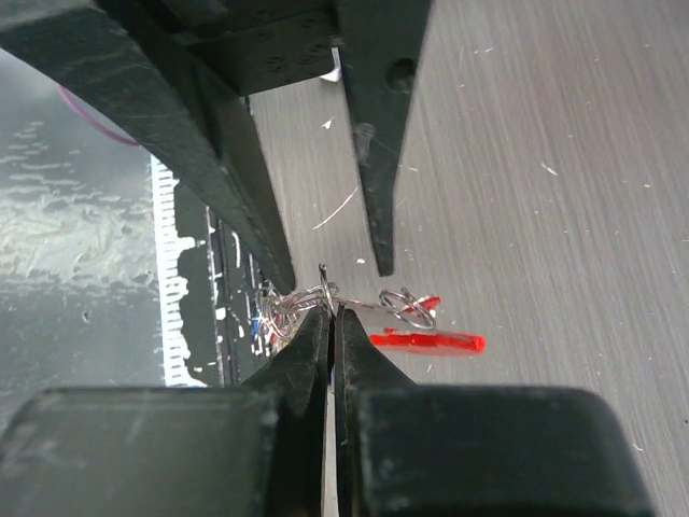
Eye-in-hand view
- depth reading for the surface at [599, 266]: 51.3 centimeters
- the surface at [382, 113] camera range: 11.0 centimeters
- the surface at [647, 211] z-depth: 52.4 centimeters
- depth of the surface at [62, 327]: 51.6 centimeters
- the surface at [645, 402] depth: 48.3 centimeters
